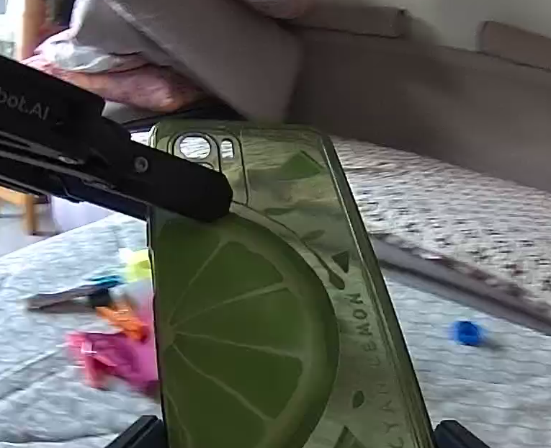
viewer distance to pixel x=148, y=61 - 1.34 meters
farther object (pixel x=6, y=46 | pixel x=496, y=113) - Pixel x=6, y=46
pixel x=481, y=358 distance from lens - 0.42 meters
